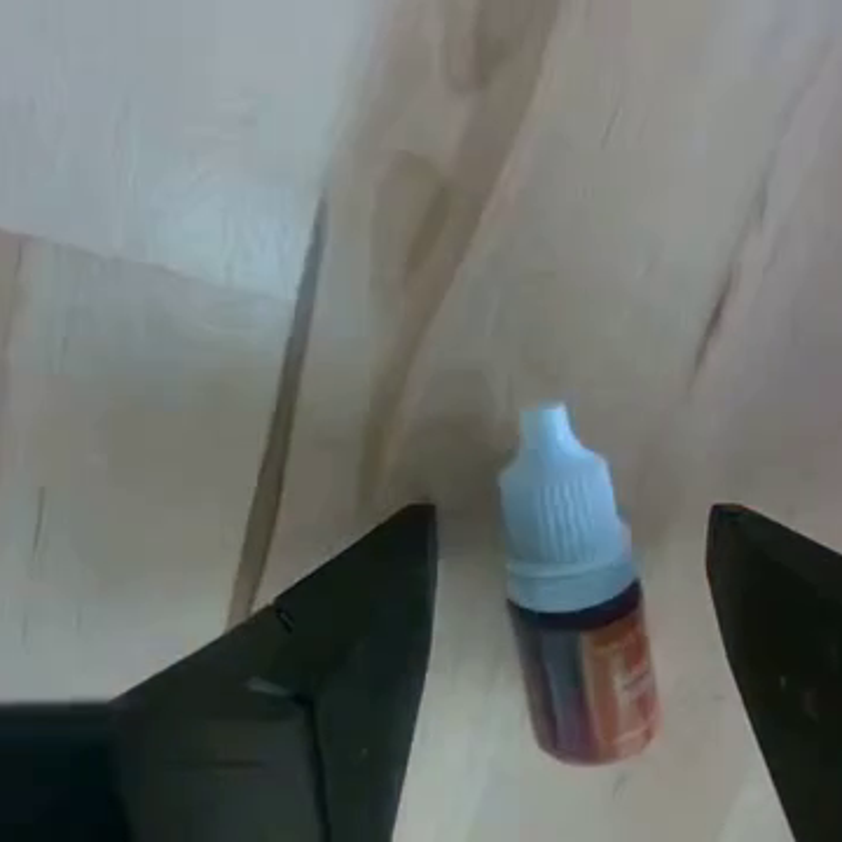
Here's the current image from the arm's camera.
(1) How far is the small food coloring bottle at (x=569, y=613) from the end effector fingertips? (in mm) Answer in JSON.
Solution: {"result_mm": 16}
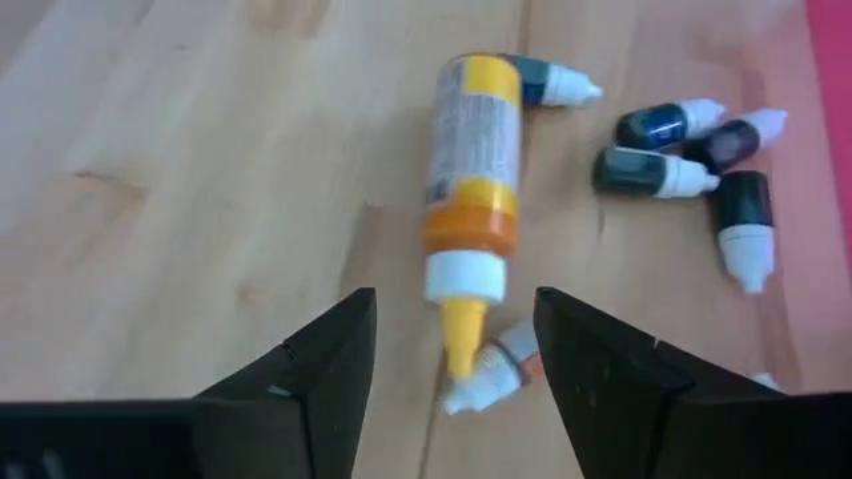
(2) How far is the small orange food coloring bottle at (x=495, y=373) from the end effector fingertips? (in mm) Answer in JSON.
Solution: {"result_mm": 46}
